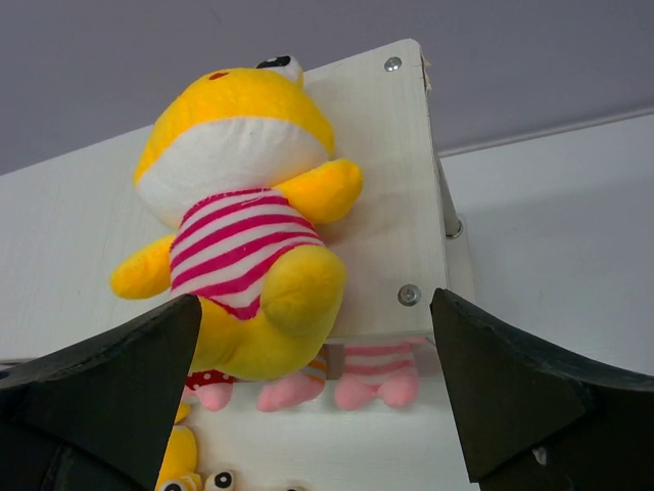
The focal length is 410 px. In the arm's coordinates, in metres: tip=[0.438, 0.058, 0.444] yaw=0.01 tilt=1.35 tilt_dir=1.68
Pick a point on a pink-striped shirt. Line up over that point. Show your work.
Pink-striped shirt: at (232, 235)
Going straight down, the gripper lands at: (327, 309)
Gap right in the picture: about -0.045 m
Gap up in the picture: about 0.039 m
Picture right, in the arm's axes = (cos(yaw), sin(yaw)) = (cos(0.01), sin(0.01)) = (1.000, 0.010)
Picture up, in the arm's axes = (-sin(yaw), cos(yaw)) = (-0.010, 1.000)
Move = gap right * picture right + gap up * picture up = -0.045 * (1.000, 0.010) + 0.039 * (-0.010, 1.000) = (-0.045, 0.039) m
Goal = tip + move = (0.438, 0.058) + (-0.045, 0.039) = (0.393, 0.097) m
Length of the move = sqrt((-0.045)^2 + 0.039^2) = 0.060 m
Lined up already (within 0.02 m)? 0.060 >= 0.02, so no
